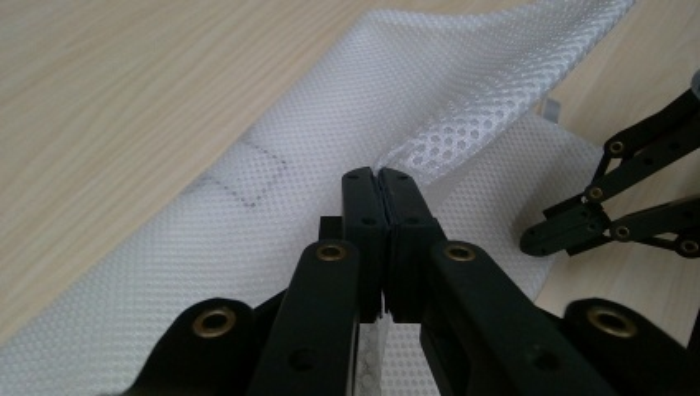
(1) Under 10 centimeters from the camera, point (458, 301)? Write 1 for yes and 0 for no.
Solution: 1
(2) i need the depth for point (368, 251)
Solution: 8.2 centimeters
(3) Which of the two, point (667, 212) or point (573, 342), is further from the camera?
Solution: point (667, 212)
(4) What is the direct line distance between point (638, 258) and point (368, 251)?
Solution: 20.9 centimeters
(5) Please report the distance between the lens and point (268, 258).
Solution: 20.0 centimeters
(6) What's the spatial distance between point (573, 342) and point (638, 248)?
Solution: 20.5 centimeters
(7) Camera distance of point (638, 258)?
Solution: 20.9 centimeters
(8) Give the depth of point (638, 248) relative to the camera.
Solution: 21.2 centimeters
